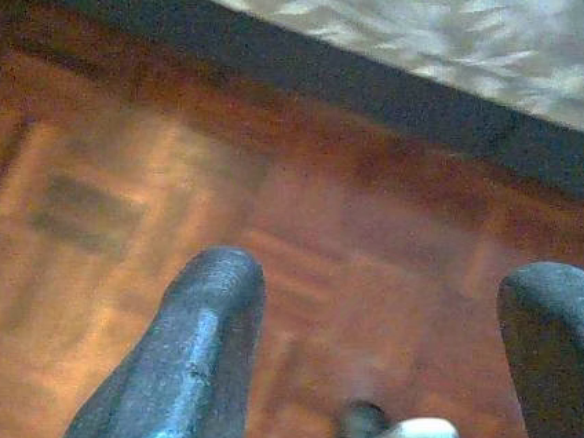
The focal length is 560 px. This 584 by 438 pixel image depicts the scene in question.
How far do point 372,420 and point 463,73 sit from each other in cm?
40.5

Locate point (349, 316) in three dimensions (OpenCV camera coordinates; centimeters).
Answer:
(7.3, 12.5, 70.4)

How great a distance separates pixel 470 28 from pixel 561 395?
44.8 cm

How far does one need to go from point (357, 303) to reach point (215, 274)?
63.6cm

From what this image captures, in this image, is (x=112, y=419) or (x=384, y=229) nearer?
(x=112, y=419)

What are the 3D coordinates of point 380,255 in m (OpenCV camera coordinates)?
(0.116, 0.048, 0.719)

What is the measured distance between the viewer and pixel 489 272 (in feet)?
2.305

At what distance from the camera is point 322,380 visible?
0.689m

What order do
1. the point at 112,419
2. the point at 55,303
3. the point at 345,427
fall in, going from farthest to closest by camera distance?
the point at 55,303, the point at 345,427, the point at 112,419

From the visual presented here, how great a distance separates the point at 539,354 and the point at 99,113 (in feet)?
2.732

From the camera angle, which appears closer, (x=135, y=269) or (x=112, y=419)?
(x=112, y=419)

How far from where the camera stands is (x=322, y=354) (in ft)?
2.285

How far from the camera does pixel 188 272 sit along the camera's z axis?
0.292 feet

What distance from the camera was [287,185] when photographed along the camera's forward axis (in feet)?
2.473

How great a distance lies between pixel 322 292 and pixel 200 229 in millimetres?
184

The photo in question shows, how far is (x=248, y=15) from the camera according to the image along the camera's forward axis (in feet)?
1.943

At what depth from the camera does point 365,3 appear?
19.24 inches

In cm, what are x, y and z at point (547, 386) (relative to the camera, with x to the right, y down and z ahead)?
(3.9, 2.5, 7.9)

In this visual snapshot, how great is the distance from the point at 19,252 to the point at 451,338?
0.583 meters

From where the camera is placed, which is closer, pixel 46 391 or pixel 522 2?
pixel 522 2

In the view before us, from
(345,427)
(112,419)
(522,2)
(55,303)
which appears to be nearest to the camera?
(112,419)

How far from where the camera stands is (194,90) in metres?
0.819

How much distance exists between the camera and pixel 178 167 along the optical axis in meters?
0.782
